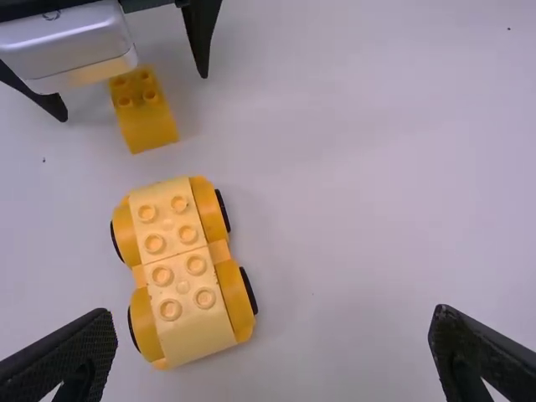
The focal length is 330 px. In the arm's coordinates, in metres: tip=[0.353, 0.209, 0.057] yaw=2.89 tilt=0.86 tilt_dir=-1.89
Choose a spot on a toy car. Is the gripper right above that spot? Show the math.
Toy car: at (198, 316)
Where the gripper would land: (258, 334)
Offset right in the image ~ -0.028 m
Offset up in the image ~ 0.006 m
Image right, in the arm's axes = (cos(yaw), sin(yaw)) = (cos(2.89), sin(2.89)) = (-0.969, 0.249)
Image up, in the arm's axes = (-sin(yaw), cos(yaw)) = (-0.249, -0.969)
Move = offset right * image right + offset up * image up = -0.028 * (-0.969, 0.249) + 0.006 * (-0.249, -0.969) = (0.026, -0.013) m
Target = tip + move = (0.353, 0.209) + (0.026, -0.013) = (0.379, 0.196) m
Distance to move = sqrt(0.026**2 + (-0.013)**2) = 0.029 m
Lined up (within 0.02 m)? 0.029 >= 0.02, so no
